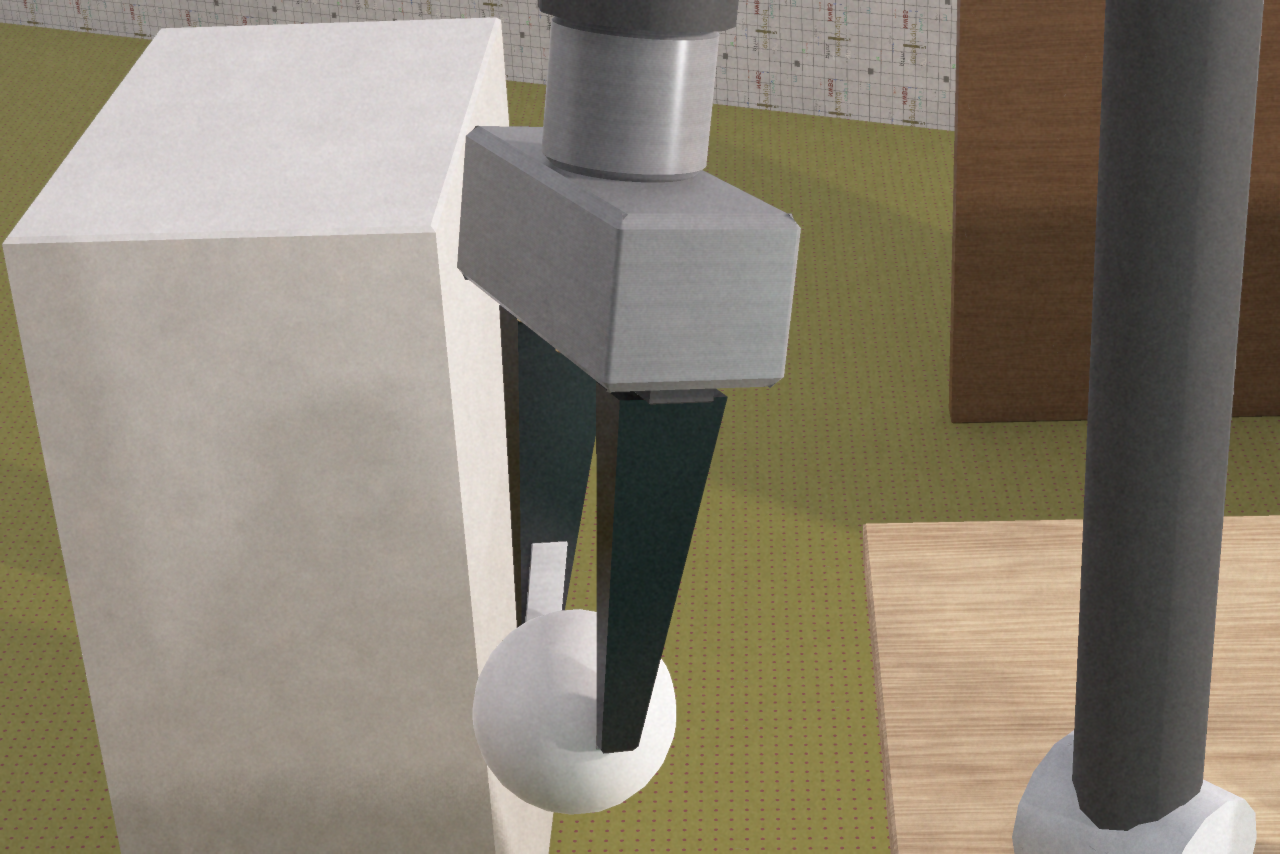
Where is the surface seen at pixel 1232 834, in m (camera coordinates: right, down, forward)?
(0.273, 0.188, 1.026)

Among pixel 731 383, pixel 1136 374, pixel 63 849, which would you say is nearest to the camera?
pixel 731 383

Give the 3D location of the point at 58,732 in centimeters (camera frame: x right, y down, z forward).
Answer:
(-68.9, 36.2, 264.2)

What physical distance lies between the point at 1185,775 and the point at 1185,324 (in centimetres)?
22.9

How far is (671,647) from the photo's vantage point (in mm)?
2742

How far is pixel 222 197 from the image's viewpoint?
1740 millimetres

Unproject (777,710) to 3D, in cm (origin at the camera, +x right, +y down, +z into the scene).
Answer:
(16.1, 33.2, 261.4)

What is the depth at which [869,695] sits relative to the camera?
2.632 metres

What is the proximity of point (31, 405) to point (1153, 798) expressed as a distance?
2.683 metres

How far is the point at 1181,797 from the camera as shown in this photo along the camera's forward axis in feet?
3.303

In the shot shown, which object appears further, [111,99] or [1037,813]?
[111,99]

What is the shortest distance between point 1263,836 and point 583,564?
1770 mm

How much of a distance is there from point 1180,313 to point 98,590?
3.819 ft

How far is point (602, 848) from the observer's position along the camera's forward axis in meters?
2.403

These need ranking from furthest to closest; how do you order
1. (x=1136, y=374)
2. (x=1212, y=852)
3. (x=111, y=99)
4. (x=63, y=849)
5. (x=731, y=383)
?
(x=63, y=849)
(x=111, y=99)
(x=1212, y=852)
(x=1136, y=374)
(x=731, y=383)

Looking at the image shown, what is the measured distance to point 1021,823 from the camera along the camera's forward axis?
1.049m

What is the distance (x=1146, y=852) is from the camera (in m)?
1.005

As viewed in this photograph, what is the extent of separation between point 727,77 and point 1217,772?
3.299m

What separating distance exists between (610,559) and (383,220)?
41.41 inches

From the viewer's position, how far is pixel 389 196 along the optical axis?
5.660 feet

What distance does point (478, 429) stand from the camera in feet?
6.201

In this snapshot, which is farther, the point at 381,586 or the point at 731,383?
the point at 381,586
